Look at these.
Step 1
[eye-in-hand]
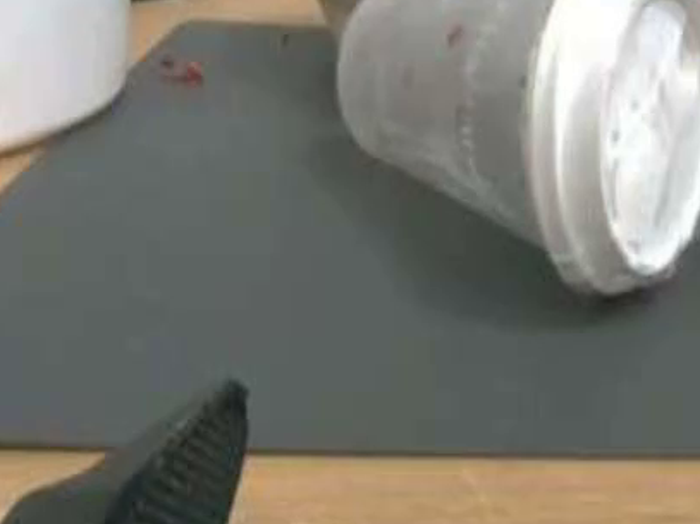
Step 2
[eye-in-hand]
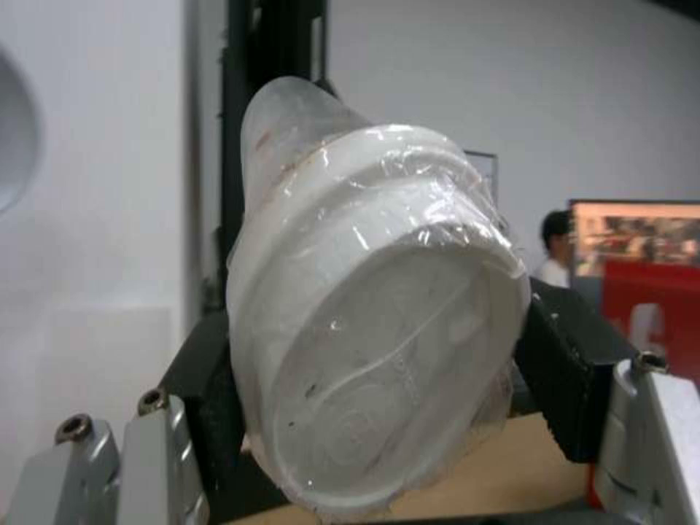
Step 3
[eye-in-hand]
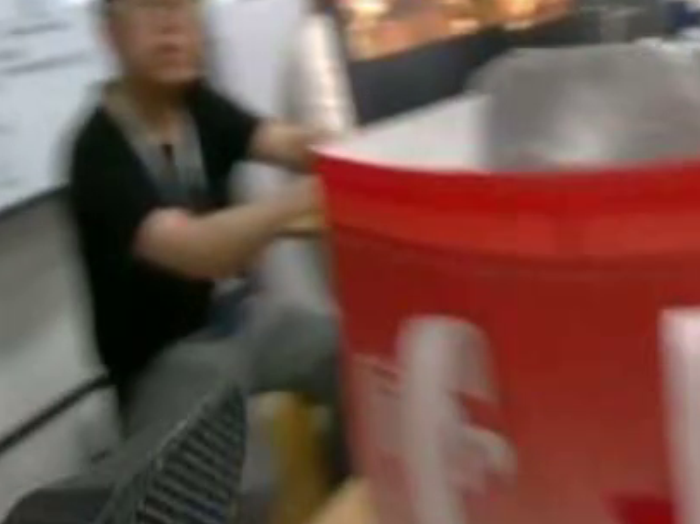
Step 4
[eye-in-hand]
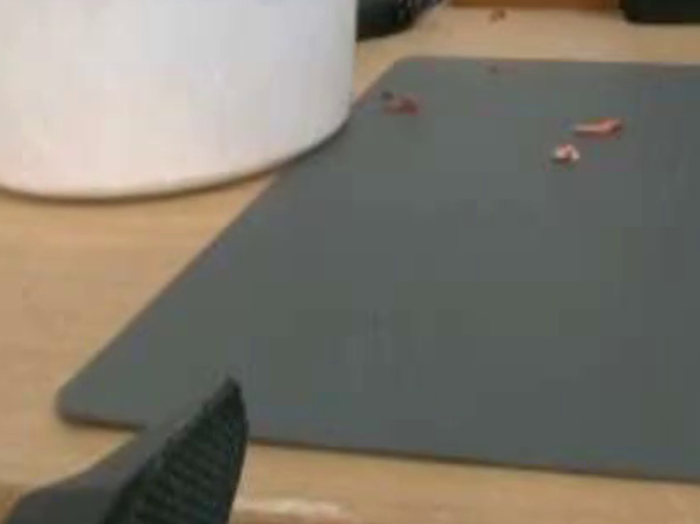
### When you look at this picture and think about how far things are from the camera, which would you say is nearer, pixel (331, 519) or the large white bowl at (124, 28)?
Pixel (331, 519).

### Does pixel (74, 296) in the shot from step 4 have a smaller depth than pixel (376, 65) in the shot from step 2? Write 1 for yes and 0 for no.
1

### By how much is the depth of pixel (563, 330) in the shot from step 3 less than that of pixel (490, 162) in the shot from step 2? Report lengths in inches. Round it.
117 in.

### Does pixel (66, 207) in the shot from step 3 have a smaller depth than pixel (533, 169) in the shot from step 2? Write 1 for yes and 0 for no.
1

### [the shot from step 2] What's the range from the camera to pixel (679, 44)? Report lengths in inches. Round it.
145 in.

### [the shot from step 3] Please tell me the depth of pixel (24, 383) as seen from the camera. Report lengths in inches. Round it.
110 in.

